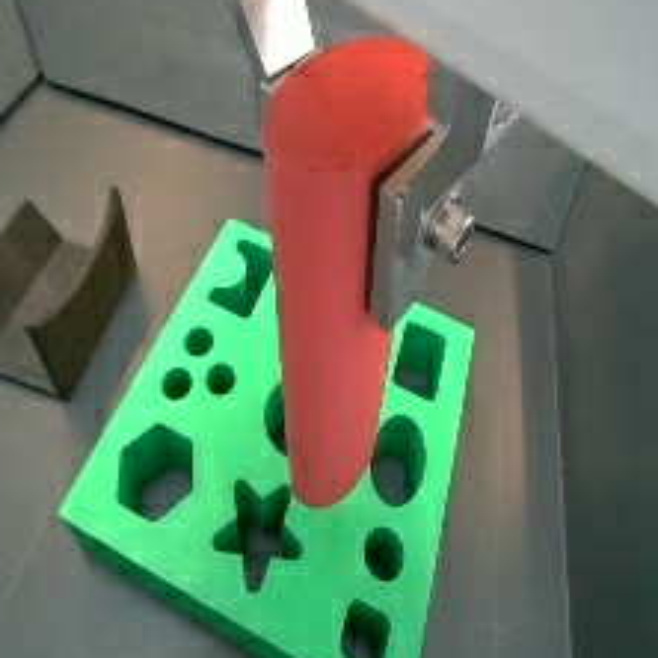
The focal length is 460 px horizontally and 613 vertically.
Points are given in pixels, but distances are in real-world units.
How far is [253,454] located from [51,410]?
181 mm

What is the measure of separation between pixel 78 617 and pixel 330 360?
0.829ft

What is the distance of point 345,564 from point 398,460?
10.5 centimetres

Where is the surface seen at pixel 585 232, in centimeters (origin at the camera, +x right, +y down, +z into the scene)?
(26.0, -7.3, 47.0)

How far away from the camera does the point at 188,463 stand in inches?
13.42

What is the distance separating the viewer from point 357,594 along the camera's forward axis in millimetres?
281

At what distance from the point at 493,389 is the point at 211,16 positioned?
44.2cm

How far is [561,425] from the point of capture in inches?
16.18

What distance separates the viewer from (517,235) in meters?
0.517

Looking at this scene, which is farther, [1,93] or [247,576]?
[1,93]

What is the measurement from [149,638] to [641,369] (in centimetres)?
38.4

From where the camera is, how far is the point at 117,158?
20.45 inches

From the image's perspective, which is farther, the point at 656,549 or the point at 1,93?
the point at 1,93

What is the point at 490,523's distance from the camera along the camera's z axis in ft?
1.195

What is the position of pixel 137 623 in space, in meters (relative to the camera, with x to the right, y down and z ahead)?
(-0.128, 0.148, 0.303)

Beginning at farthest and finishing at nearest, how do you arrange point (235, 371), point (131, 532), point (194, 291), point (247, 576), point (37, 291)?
point (37, 291)
point (194, 291)
point (235, 371)
point (247, 576)
point (131, 532)

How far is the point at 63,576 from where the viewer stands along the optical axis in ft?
1.023

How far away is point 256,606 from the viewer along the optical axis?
0.271 metres

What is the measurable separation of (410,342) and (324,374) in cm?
24.0

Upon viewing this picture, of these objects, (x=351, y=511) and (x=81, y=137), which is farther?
(x=81, y=137)

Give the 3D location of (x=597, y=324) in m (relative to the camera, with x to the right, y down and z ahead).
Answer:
(0.238, -0.003, 0.411)

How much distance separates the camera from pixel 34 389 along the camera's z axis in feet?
1.228

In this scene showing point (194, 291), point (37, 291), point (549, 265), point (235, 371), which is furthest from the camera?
point (549, 265)
